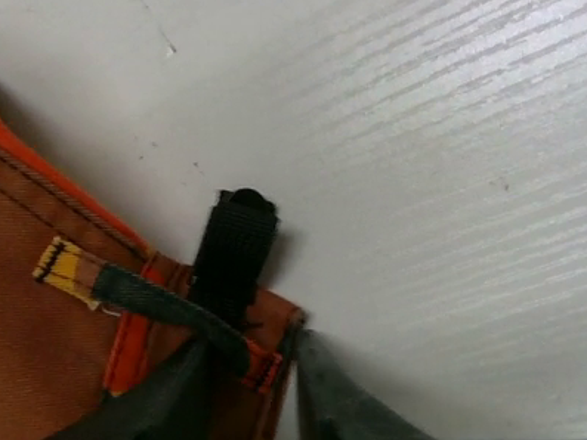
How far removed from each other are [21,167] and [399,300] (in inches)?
3.66

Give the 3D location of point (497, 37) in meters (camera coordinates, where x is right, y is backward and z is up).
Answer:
(0.046, -0.137, 0.041)

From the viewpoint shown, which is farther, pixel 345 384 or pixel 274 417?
pixel 274 417

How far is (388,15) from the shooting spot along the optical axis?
5.76 inches

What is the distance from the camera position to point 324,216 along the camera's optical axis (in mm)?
153

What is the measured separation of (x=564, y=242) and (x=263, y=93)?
0.083 meters

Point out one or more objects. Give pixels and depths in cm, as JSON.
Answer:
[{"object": "short black strap", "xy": [237, 248], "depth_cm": 13.7}]

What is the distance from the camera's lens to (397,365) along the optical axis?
14.6cm

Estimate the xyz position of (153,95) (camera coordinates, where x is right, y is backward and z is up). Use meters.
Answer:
(-0.041, -0.171, 0.036)

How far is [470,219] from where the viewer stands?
14.0cm

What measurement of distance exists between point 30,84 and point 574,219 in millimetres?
163

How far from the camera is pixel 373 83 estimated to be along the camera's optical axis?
0.148 m

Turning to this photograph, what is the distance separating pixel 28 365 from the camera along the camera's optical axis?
122mm

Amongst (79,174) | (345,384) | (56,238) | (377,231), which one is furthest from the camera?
(79,174)

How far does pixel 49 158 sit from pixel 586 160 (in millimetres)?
152

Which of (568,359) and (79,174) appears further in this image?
(79,174)

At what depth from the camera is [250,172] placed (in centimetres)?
16.0

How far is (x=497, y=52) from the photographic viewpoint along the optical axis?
0.137 m
